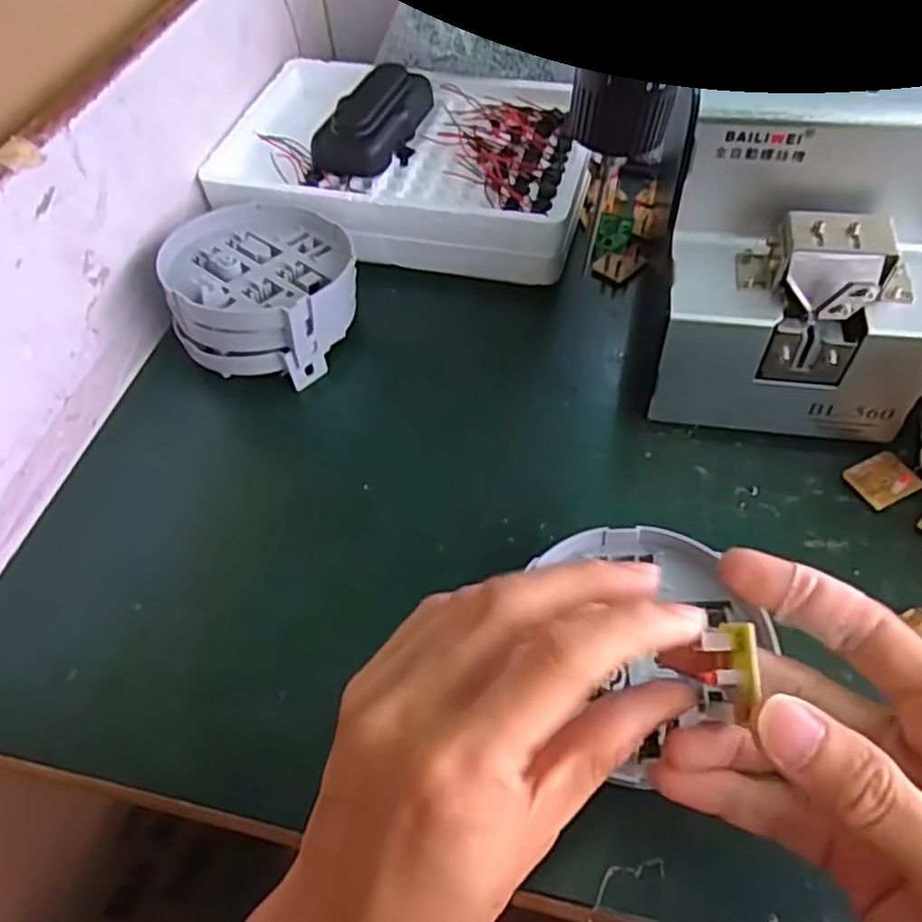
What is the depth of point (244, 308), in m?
0.392
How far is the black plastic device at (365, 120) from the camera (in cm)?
47.6
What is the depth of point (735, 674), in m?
0.196
